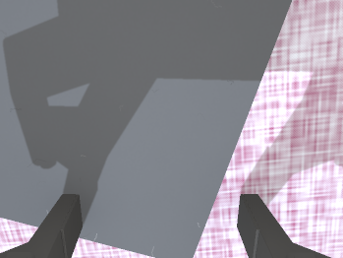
<question>Depth of the tile at (94, 75) from the viewer? Round it.</question>
<answer>0.10 m</answer>
<question>does the point at (205, 110) sit further than 0.24 m away from the lens
Return a boolean.</question>
<answer>false</answer>
<question>Is the point at (115, 257) farther from the camera than the point at (65, 5)? Return a boolean.</question>
<answer>true</answer>
<question>What is the depth value of the point at (273, 123)? Round it.</question>
<answer>0.11 m</answer>
<question>camera to the point at (137, 178) distance pls
Round it.</question>
<answer>0.11 m</answer>
<question>I'd like the distance from the camera to the point at (23, 21). Round it.</question>
<answer>0.09 m</answer>
